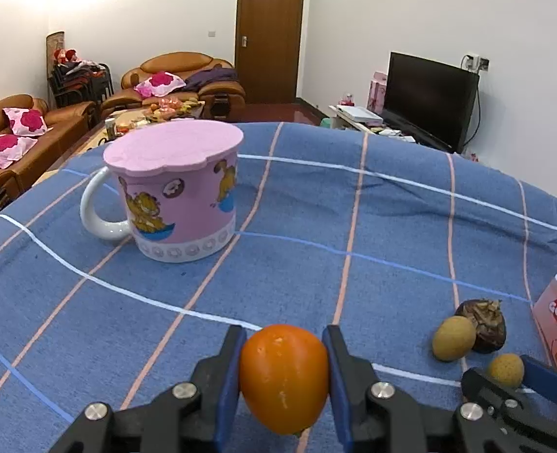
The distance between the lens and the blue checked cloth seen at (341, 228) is 0.25 m.
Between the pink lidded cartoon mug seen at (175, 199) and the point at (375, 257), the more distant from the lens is the point at (375, 257).
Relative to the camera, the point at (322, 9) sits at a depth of 2.96 m.
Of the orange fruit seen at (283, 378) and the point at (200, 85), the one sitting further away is the point at (200, 85).
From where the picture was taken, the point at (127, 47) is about 3.05 m away.
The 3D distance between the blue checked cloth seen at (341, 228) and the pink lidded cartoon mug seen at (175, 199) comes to 0.14 m.
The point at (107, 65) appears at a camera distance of 3.07 m.
